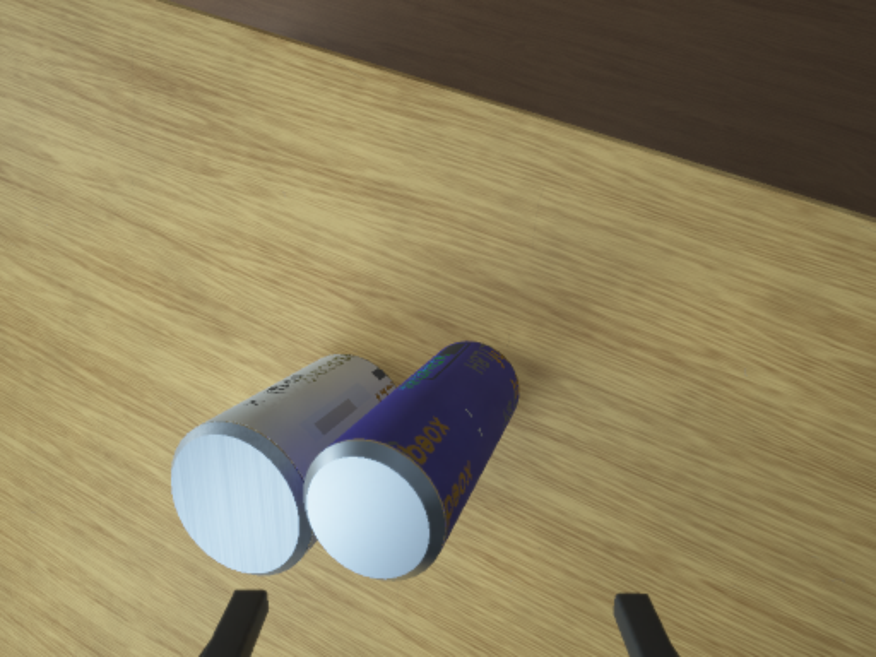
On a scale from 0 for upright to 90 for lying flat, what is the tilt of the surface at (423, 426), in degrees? 0 degrees
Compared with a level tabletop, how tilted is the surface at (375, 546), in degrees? 0 degrees
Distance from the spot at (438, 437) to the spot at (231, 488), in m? 0.10m
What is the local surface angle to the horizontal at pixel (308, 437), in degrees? 90 degrees
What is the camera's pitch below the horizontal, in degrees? 66 degrees
